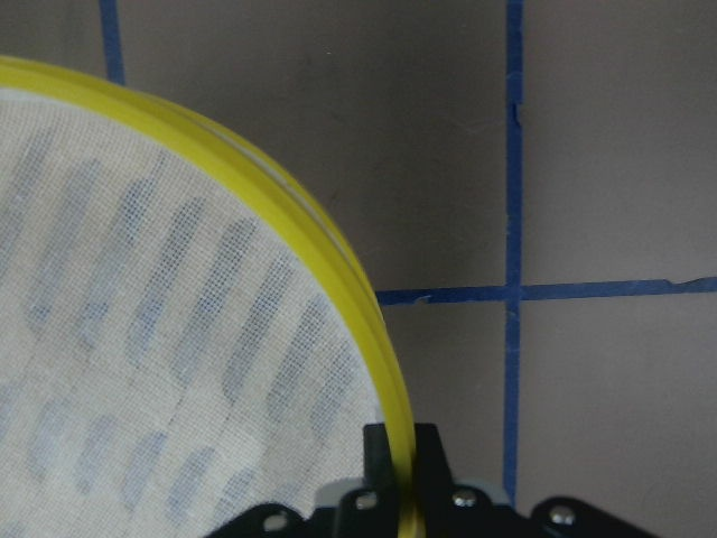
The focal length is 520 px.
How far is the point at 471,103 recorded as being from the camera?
1.034 ft

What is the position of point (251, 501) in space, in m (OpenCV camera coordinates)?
(-0.035, 0.075, 0.168)

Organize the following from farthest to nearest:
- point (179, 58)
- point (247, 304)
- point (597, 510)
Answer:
1. point (179, 58)
2. point (247, 304)
3. point (597, 510)

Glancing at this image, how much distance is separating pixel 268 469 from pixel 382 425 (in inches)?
1.66

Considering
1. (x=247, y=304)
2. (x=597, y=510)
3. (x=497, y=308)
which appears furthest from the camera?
(x=497, y=308)

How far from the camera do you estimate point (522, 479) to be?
1.200ft

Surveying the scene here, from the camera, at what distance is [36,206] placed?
149 millimetres

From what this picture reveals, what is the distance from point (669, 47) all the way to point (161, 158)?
31.0 centimetres

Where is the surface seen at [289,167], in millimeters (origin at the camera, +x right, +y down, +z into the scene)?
(-44, -62, 319)

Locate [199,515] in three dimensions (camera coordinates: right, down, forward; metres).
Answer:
(-0.052, 0.080, 0.169)

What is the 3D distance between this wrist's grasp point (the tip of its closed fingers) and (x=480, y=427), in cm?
21.5

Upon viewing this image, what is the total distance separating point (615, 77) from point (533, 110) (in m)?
0.052

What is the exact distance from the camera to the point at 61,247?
0.153 m

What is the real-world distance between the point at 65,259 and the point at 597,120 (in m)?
0.298

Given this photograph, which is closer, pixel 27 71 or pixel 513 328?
pixel 27 71

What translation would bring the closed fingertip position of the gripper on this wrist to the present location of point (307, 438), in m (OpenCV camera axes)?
(-0.028, -0.004, 0.003)

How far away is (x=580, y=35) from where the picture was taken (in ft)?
1.014

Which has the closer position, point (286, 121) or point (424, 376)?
point (286, 121)

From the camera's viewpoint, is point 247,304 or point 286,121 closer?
point 247,304

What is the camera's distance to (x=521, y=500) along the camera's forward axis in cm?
36.9

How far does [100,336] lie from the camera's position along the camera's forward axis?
15.8cm

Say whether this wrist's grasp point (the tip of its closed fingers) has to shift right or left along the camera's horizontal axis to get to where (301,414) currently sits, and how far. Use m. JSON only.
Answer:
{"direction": "left", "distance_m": 0.030}

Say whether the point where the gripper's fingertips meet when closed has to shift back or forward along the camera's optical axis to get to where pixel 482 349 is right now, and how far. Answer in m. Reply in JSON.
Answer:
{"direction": "forward", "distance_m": 0.185}

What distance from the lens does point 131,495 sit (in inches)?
6.59

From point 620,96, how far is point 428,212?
13.5cm

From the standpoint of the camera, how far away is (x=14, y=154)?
0.476ft

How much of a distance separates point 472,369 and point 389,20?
22.4 centimetres
